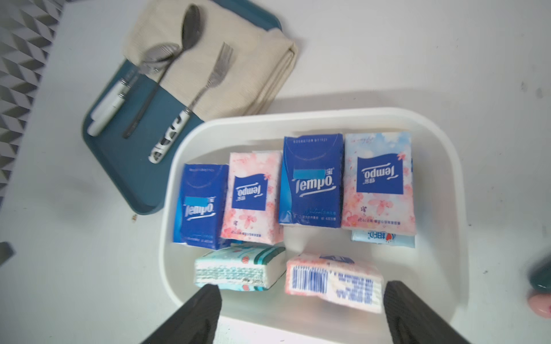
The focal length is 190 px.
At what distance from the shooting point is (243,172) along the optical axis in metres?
0.178

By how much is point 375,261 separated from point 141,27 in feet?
1.417

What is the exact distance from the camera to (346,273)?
0.445 ft

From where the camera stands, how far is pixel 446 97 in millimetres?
201

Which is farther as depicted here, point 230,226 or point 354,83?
point 354,83

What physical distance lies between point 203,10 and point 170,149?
0.625 ft

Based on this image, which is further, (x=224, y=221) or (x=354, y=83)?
(x=354, y=83)

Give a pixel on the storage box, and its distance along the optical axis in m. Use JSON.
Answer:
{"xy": [298, 117], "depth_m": 0.162}

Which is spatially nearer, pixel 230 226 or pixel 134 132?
pixel 230 226

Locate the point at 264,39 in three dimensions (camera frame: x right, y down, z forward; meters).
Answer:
(-0.025, -0.158, 0.236)

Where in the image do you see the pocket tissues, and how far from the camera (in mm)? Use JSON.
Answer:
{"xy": [310, 181], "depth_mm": 160}

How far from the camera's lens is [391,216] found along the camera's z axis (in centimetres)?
14.1

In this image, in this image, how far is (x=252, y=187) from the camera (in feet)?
0.568

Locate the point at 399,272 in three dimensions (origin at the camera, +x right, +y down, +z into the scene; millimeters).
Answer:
(105, 81, 177)

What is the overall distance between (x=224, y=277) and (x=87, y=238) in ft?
0.866

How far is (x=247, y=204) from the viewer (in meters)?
0.172

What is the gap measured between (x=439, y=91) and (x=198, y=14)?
1.031ft

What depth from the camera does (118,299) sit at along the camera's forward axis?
0.256 meters

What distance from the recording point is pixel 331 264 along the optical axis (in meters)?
0.142
